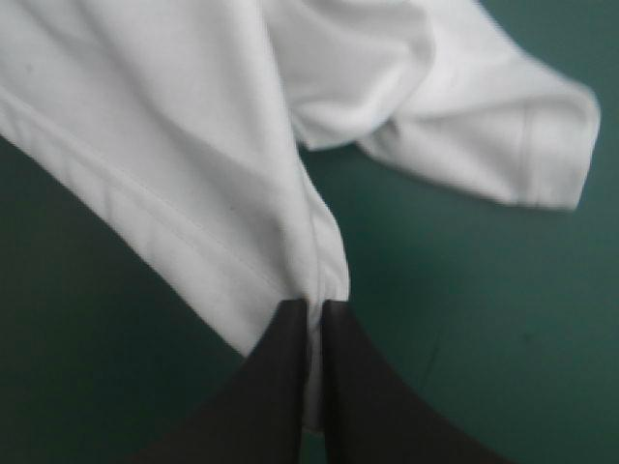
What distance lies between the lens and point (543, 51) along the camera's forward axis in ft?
0.608

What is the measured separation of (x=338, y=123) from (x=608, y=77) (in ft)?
0.342

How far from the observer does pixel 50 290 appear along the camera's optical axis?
204 millimetres

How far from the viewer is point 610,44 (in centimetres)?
18.3

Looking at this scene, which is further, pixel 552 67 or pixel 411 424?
pixel 552 67

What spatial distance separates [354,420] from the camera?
0.229ft

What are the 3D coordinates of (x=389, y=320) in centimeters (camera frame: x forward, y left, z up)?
(19.0, -3.2, -4.4)

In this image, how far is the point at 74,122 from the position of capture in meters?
0.183

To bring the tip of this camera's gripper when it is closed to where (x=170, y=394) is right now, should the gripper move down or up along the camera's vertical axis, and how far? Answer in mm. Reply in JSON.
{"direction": "down", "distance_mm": 44}

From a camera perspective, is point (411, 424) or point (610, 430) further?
point (610, 430)

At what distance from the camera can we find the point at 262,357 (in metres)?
0.090

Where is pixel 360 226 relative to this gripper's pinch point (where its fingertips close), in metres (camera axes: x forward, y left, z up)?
(0.069, -0.019, 0.025)

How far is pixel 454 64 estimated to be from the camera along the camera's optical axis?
180mm

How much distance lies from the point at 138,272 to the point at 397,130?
4.72 inches

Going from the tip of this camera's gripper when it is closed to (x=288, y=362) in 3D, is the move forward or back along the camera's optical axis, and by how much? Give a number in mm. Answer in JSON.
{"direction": "back", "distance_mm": 35}

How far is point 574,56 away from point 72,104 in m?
0.192

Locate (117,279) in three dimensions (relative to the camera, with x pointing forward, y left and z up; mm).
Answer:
(201, 80, -30)

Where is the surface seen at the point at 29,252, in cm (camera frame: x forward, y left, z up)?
(20.4, 11.8, -1.8)

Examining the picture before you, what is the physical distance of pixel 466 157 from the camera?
182 mm

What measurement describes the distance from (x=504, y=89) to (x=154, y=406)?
18.6 centimetres

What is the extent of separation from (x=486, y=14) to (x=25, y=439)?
0.258m

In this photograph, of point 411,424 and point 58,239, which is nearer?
point 411,424

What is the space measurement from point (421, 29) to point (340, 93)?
0.120ft

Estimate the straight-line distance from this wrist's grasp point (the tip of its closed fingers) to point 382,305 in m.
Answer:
0.074

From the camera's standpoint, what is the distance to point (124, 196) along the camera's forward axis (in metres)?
0.179
